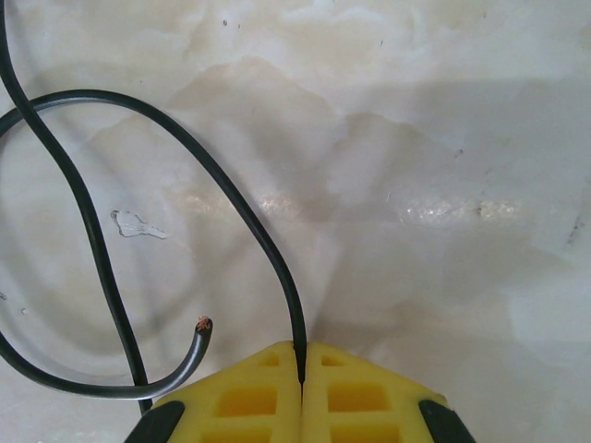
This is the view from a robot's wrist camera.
I need the actual distance from the spot at pixel [147, 135] to the spot at pixel [530, 321], not the on-screen one.
A) 18.5 cm
B) 11.0 cm
C) 6.6 cm
-> B)
So how far away from us is the spot at pixel [474, 51] in this picture?
A) 8.6 cm
B) 18.2 cm
-> A)
Where along the depth axis is the spot at pixel [470, 358], counting from the camera?
A) 2.4 cm
B) 1.2 cm
C) 4.7 cm
D) 9.2 cm
-> D)
The spot at pixel [69, 93] is how far from the camera?
A) 9.8 cm
B) 6.8 cm
-> A)
Please tell me the depth of the spot at pixel [188, 326] as seen from the camera.
A) 38.0 cm
B) 10.1 cm
C) 5.2 cm
D) 19.6 cm
-> B)
How far does the camera sit from the spot at pixel [387, 110]?
A) 9.0 cm
B) 4.5 cm
C) 2.2 cm
D) 1.1 cm
-> A)
the depth at the spot at pixel [530, 321]?
A) 4.8 cm
B) 2.5 cm
C) 1.3 cm
D) 9.0 cm
-> D)
The spot at pixel [147, 135] — depth?
A) 20.8 cm
B) 14.2 cm
C) 30.3 cm
D) 9.8 cm
-> D)
